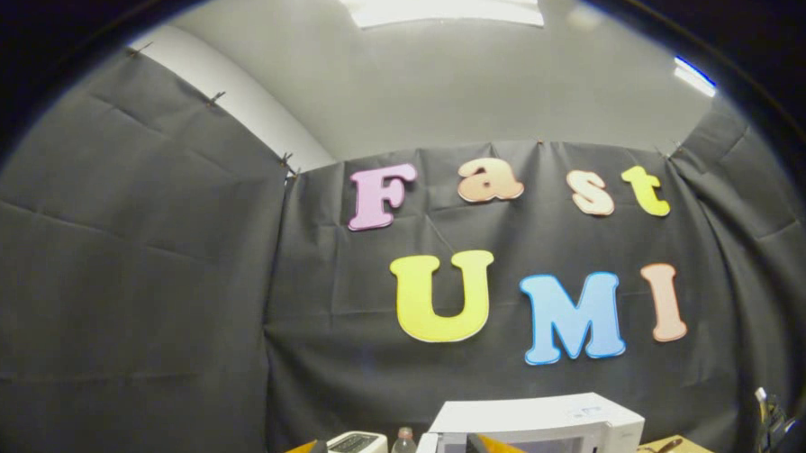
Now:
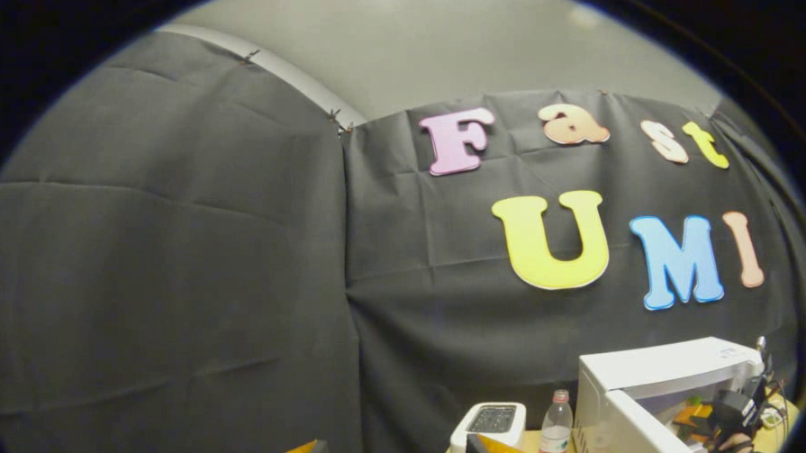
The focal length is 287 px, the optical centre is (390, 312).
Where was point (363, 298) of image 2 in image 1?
[276, 334]
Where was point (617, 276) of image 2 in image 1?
[501, 331]
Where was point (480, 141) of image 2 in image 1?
[397, 199]
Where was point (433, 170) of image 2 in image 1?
[351, 225]
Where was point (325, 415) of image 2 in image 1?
[232, 427]
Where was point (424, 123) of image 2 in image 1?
[355, 177]
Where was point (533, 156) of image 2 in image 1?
[441, 214]
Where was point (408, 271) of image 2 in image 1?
[313, 315]
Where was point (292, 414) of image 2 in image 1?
[203, 421]
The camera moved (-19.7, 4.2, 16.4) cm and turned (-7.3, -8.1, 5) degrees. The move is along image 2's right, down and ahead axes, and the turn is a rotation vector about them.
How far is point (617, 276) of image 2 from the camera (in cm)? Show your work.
Same point in image 1: (501, 331)
Lens distortion: too large to triangulate
Depth by eye ~ 63.9 cm
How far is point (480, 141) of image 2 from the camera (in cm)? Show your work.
Same point in image 1: (397, 199)
Lens distortion: too large to triangulate
Depth by eye ~ 85.1 cm
